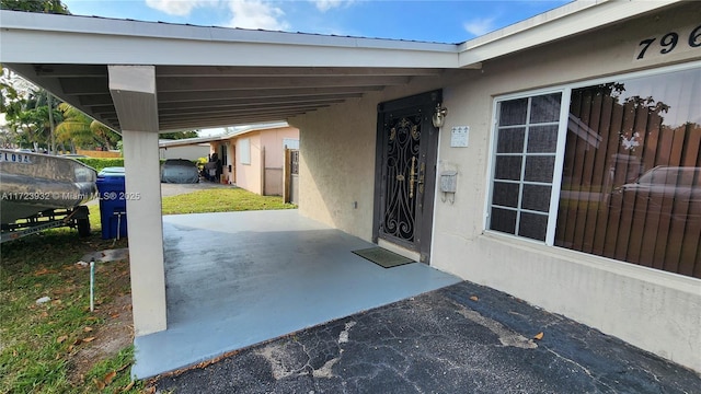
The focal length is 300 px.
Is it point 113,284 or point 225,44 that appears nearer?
point 225,44

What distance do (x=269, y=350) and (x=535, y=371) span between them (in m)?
2.12

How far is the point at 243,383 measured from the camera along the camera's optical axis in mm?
2146

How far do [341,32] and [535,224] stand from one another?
9.82ft

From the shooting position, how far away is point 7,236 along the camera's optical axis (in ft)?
13.8

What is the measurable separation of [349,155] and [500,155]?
130 inches

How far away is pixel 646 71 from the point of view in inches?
101

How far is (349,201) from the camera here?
652 centimetres

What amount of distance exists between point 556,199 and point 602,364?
5.13 feet

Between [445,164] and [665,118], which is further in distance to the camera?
[445,164]

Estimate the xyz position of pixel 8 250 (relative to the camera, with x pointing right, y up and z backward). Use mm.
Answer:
(-5803, -901, -5078)

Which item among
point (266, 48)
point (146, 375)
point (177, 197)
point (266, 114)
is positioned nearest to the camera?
point (146, 375)

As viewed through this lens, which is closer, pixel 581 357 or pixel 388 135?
pixel 581 357

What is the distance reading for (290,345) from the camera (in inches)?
102

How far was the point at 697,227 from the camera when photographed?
2434mm

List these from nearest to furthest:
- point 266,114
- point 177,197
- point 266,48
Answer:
point 266,48 → point 266,114 → point 177,197

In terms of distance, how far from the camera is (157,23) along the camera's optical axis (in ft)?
7.16

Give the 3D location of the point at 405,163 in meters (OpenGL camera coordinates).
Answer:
(0.92, 0.56, -4.99)

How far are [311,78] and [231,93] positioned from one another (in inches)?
44.7

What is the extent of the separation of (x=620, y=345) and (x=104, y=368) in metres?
4.29

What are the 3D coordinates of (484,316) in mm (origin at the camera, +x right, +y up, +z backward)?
(1403, -1254, -3133)

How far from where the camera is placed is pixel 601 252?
2955mm

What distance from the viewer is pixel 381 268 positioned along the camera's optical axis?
176 inches
